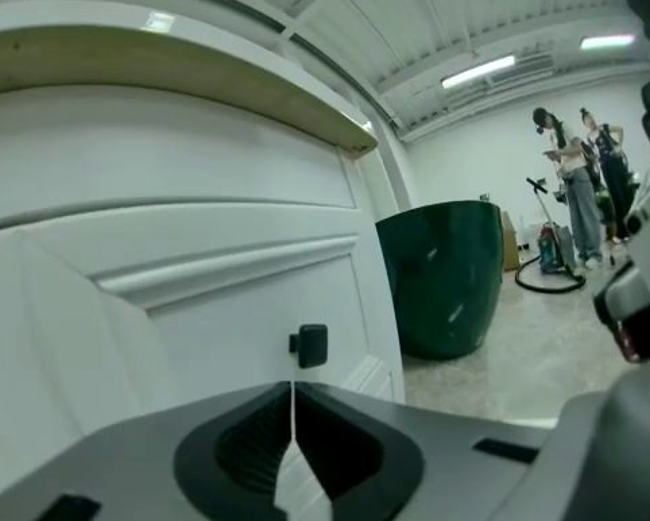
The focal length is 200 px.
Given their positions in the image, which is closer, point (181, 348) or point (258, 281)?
point (181, 348)

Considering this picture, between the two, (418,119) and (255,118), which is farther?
(418,119)

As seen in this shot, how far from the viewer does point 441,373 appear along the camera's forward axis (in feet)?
2.634

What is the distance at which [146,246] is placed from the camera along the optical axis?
0.245 ft

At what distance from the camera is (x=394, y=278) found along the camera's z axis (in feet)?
2.682

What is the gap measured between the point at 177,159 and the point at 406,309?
3.009ft

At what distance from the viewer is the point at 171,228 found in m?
0.086

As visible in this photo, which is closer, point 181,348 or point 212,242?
point 181,348

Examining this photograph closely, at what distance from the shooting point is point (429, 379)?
2.582 feet

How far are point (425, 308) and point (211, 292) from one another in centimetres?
87.4

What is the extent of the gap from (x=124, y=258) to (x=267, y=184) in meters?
0.110

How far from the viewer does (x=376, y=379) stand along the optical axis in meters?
0.215

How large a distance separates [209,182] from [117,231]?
0.198 feet

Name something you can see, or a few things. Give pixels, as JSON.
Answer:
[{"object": "knob", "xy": [309, 342]}]

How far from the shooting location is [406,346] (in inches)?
37.62

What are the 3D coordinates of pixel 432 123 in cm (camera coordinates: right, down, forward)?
(199.9, -250.9, 326.5)

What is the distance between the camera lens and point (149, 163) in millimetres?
81

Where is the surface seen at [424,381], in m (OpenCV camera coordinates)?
(0.459, 0.524, 0.787)
